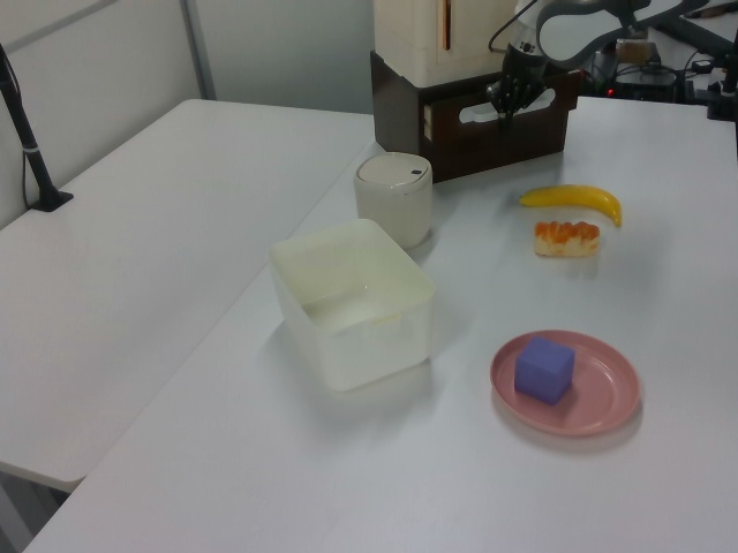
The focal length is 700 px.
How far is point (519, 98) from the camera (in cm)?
130.4
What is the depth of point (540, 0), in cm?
111.6
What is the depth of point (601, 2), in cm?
98.6
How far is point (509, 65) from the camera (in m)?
1.237
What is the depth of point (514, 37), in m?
1.190
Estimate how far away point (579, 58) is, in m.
1.048
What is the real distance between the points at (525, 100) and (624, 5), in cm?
36.0
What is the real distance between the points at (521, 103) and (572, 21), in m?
0.314
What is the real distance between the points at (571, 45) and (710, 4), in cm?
18.7
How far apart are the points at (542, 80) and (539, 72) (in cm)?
7.2
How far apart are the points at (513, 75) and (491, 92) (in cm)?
4.8
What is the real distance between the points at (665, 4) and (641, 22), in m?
0.039
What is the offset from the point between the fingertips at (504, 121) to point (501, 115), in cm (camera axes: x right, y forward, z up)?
-1.0, -1.7, 0.7
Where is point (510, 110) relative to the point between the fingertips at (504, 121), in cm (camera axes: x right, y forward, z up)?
0.3, -3.9, 1.3
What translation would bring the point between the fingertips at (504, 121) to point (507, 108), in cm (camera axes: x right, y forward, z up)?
-0.2, -4.4, 1.4
